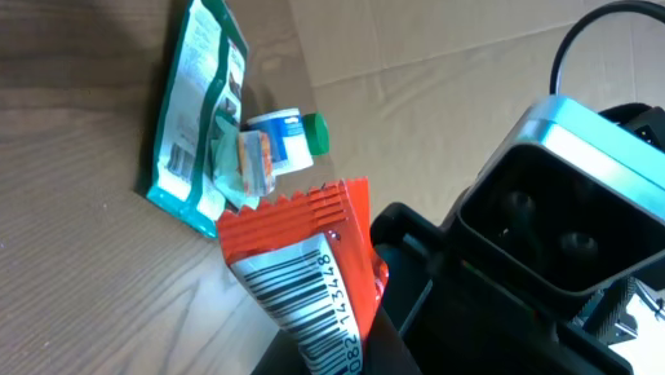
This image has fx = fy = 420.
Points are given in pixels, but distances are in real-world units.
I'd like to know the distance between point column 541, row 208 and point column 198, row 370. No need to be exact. Approx. 39 cm
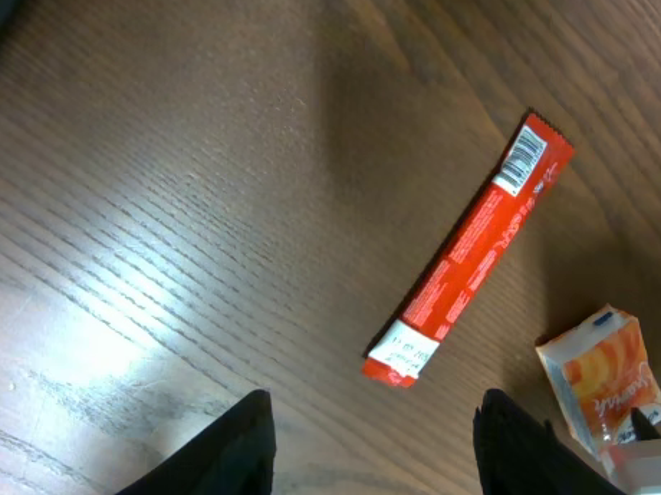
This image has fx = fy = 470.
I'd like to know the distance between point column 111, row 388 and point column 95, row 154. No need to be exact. Approx. 11 cm
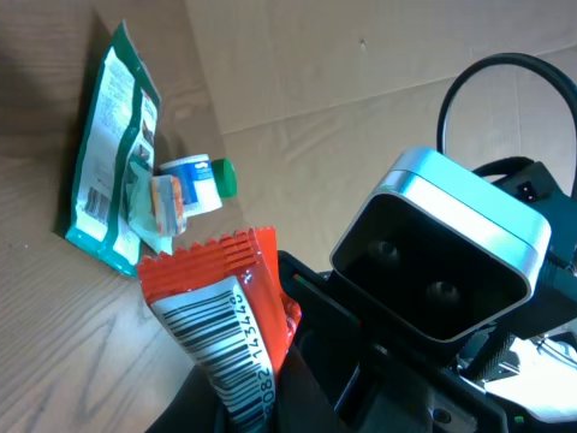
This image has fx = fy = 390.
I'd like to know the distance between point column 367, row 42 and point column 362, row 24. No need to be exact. Approx. 4 cm
